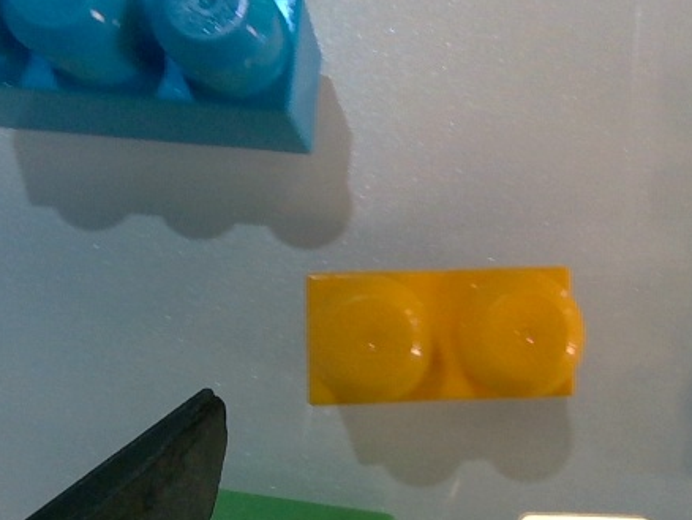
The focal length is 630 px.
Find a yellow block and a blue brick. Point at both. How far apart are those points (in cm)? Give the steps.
Yellow block: at (443, 335), depth ≈ 14.2 cm
Blue brick: at (116, 38), depth ≈ 13.6 cm
Gap in the image plane ≈ 9.7 cm
Depth gap = 14.2 − 13.6 = 0.6 cm
Distance = √(gap in the image plane² + depth gap²) = √(9.7² + 0.6²) = 9.7 cm
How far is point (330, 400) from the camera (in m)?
0.14
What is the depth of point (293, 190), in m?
0.19
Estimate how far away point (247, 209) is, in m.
0.19
